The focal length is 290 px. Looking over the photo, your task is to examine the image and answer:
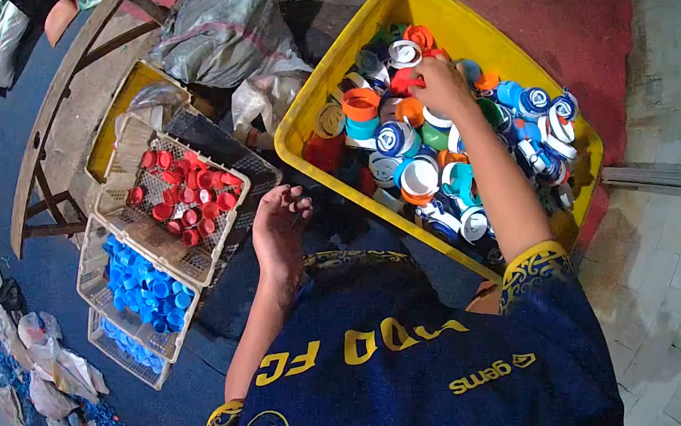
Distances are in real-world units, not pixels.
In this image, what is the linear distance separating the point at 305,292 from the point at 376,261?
0.201 metres

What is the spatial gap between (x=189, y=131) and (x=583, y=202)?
3.691ft

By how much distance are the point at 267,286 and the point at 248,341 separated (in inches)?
3.78

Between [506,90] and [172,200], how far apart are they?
1011 mm

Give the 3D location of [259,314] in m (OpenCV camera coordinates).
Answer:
(-0.114, 0.141, 0.377)

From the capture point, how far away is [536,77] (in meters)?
0.454

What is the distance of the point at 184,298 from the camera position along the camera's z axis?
2.882 ft

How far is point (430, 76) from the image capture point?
42.6 centimetres

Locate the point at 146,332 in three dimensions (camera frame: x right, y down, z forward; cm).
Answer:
(-76.0, 47.1, 87.0)

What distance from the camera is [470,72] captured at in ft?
1.735

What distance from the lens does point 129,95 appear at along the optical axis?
1018 mm

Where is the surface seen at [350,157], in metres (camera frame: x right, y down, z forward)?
(0.019, -0.111, 0.571)

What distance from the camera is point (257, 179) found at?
2.957ft

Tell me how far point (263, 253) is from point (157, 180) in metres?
0.722

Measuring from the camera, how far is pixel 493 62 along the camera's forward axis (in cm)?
50.7

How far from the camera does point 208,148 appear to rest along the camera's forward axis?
0.858 metres

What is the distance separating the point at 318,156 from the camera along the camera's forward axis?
584 mm
